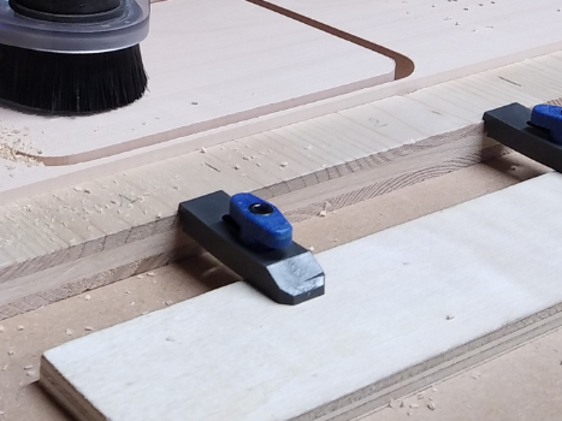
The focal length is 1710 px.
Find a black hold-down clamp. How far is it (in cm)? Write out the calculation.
Position in the image: (254, 244)
Endpoints: (188, 200), (320, 294)
Span in the image = √((320 − 188)² + (294 − 200)²) = 162 px
True span ≈ 6.6 cm
Distance from the camera = focal length × true span ÷ span in the image = 1710 × 6.6 ÷ 162 = 69.7 cm
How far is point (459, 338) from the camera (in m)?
0.659
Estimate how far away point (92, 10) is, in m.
0.764
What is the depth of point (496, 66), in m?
0.828
